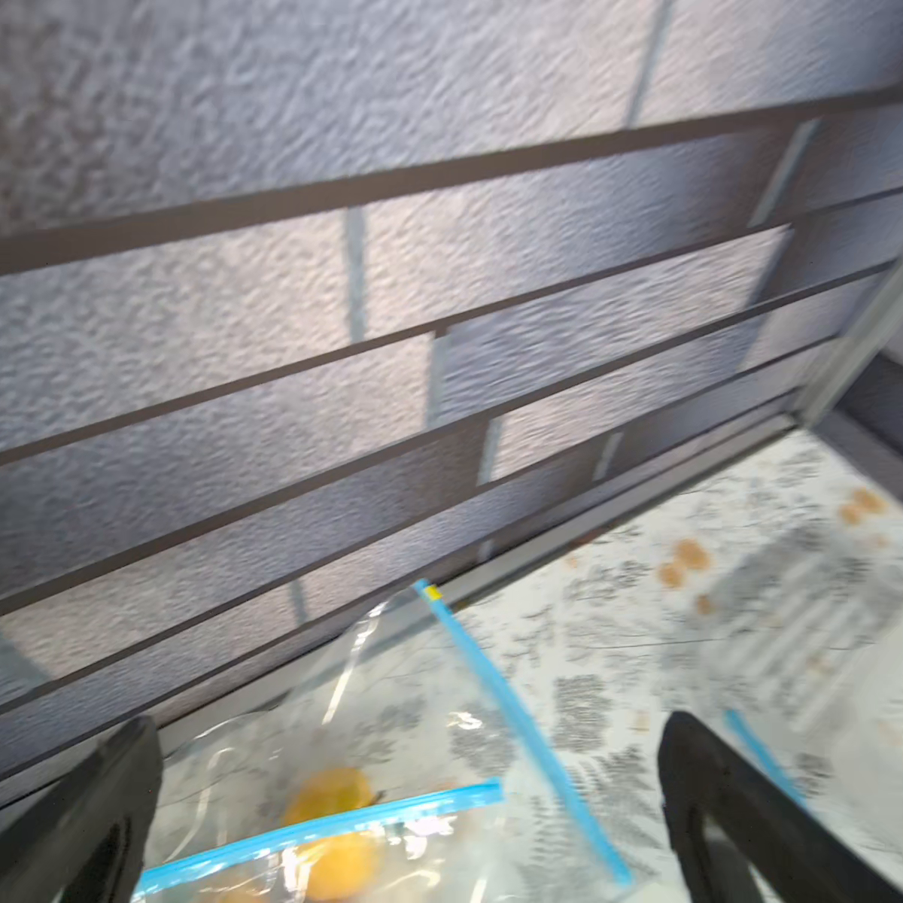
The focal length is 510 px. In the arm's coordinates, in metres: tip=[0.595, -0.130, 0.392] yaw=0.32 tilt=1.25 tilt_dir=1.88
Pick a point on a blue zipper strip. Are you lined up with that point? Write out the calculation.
Blue zipper strip: at (484, 795)
Spot straight below the gripper: below the picture
Error right in the picture: about 0.061 m
Error up in the picture: about 0.059 m
Picture right, in the arm's axes = (cos(yaw), sin(yaw)) = (cos(0.32), sin(0.32)) = (0.949, 0.315)
Picture up, in the arm's axes = (-sin(yaw), cos(yaw)) = (-0.315, 0.949)
Move = error right * picture right + error up * picture up = 0.061 * (0.949, 0.315) + 0.059 * (-0.315, 0.949) = (0.039, 0.075) m
Target = tip + move = (0.595, -0.130) + (0.039, 0.075) = (0.634, -0.055) m
Length of the move = sqrt(0.039^2 + 0.075^2) = 0.085 m
Lined up (within 0.02 m)? 0.085 >= 0.02, so no
